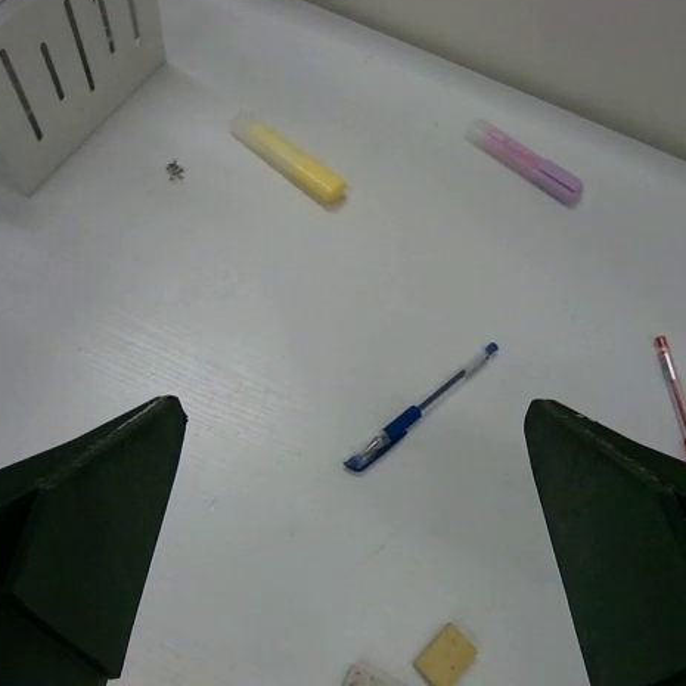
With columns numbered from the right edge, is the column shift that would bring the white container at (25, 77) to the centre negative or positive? negative
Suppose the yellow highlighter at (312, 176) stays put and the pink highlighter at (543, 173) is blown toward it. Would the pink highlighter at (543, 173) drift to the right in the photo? no
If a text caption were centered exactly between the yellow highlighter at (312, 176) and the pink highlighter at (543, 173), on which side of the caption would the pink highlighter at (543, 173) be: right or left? right
